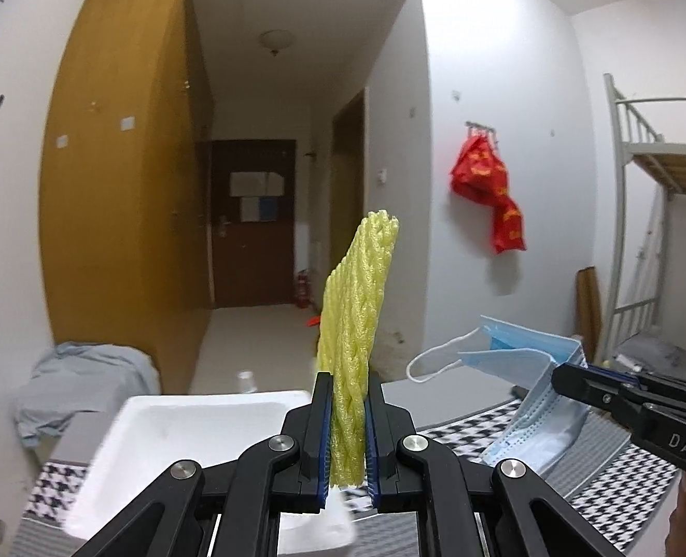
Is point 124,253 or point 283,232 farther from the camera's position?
point 283,232

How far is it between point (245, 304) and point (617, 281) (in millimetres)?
3753

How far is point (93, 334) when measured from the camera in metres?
1.135

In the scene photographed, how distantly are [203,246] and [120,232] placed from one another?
6.750 ft

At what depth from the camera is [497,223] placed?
149.2cm

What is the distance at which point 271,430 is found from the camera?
0.870 ft

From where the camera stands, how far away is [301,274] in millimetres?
3877

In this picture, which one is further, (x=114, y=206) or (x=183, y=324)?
(x=183, y=324)

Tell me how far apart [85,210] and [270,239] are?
280.1 cm

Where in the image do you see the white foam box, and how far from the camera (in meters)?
[173, 436], 0.245 meters

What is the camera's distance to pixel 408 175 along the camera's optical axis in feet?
5.229

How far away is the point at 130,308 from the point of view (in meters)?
1.183

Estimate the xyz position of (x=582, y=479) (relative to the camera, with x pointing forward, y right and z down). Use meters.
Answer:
(0.282, 0.336, 0.274)

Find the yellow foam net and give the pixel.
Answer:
(354, 332)

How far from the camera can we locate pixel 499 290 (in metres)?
1.620

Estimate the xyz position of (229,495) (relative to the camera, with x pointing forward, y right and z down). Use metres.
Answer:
(0.055, -0.025, 0.047)

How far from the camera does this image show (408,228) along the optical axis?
1621 millimetres

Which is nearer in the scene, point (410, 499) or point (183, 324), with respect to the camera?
point (410, 499)

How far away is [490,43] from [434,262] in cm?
139.6
